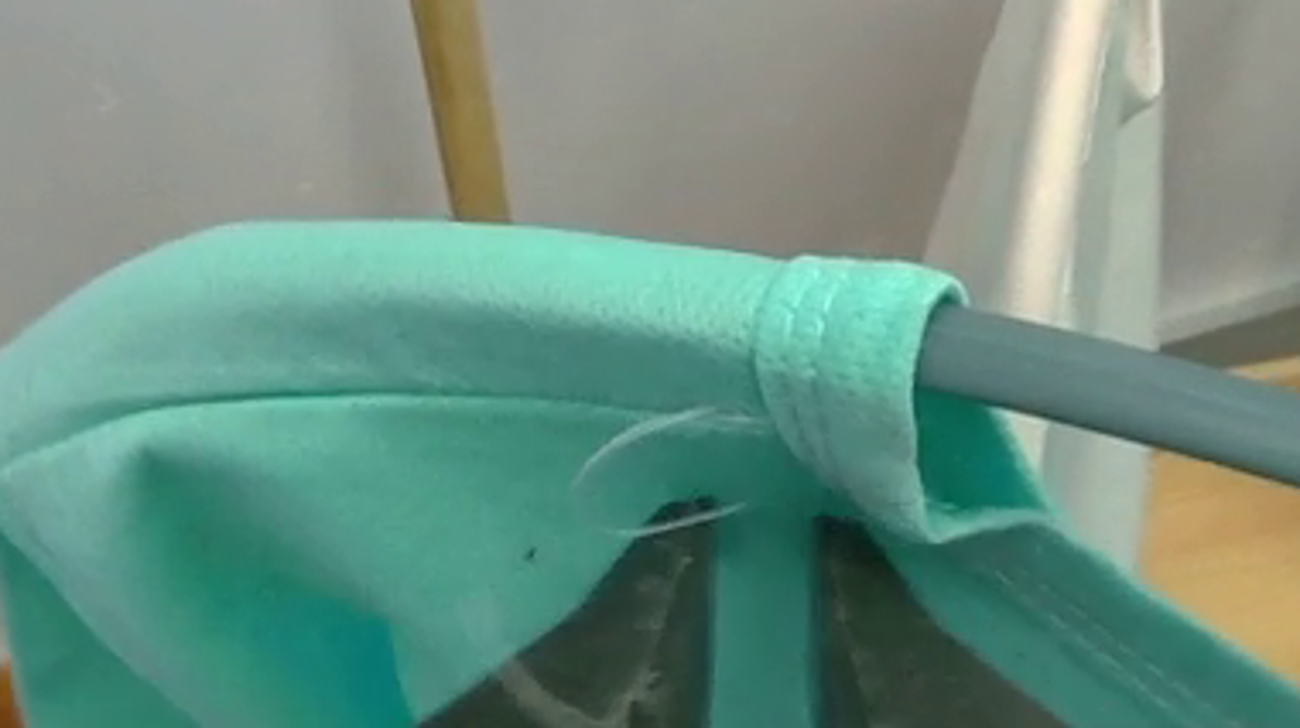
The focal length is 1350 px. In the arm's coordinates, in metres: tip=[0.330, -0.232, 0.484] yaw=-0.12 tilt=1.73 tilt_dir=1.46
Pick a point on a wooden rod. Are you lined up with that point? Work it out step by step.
Wooden rod: pixel (470, 176)
Going straight down, the gripper lands at: (757, 537)
Gap right in the picture ≈ -0.085 m
Gap up in the picture ≈ 0.226 m
Picture right, in the arm's axes = (cos(yaw), sin(yaw)) = (cos(-0.12), sin(-0.12)) = (0.993, -0.120)
Picture up, in the arm's axes = (-sin(yaw), cos(yaw)) = (0.120, 0.993)
Move = gap right × picture right + gap up × picture up = -0.085 × (0.993, -0.120) + 0.226 × (0.120, 0.993) = (-0.057, 0.235) m
Target = tip + move = (0.330, -0.232) + (-0.057, 0.235) = (0.273, 0.003) m
Length of the move = √((-0.057)² + 0.235²) = 0.242 m
Lined up (within 0.02 m)? 0.242 ≥ 0.02, so no
